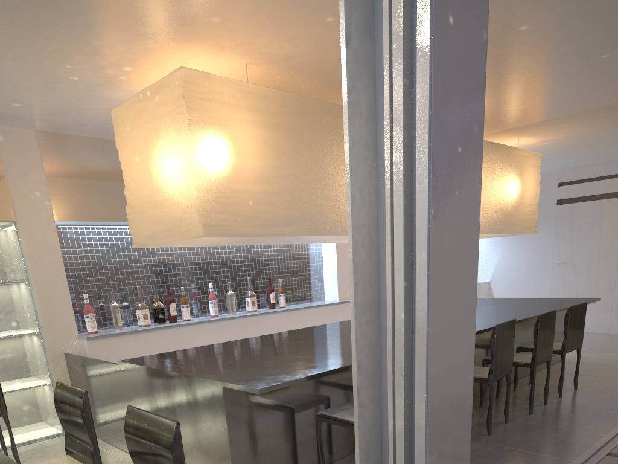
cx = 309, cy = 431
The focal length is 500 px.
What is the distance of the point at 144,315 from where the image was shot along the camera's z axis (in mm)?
2413

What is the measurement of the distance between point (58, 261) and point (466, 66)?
1907mm

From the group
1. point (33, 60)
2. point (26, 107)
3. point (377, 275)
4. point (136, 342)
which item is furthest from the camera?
point (136, 342)

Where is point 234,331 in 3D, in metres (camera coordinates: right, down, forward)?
(-0.40, -0.54, 2.69)

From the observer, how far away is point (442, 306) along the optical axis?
78 centimetres

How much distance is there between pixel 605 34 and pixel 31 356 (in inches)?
89.6

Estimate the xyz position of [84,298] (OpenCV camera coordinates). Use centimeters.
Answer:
(-101, -60, 223)

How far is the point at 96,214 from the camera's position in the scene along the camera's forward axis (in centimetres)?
217

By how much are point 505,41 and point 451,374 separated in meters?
1.23

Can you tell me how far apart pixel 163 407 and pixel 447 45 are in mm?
1247

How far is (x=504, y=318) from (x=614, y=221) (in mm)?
2281

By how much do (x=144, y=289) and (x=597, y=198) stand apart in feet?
11.2

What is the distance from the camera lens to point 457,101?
71cm

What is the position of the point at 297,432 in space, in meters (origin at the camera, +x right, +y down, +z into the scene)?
(-0.04, 0.00, 1.57)

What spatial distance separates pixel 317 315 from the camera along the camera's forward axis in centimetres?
309

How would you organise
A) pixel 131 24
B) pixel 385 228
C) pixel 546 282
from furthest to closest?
1. pixel 546 282
2. pixel 131 24
3. pixel 385 228

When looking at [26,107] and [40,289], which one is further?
[40,289]

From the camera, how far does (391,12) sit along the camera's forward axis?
0.68 metres

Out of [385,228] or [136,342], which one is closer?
[385,228]

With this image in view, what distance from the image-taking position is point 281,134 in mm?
1551

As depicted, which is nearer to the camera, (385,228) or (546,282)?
(385,228)

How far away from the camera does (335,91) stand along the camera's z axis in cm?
175

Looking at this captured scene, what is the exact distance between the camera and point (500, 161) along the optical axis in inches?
97.7
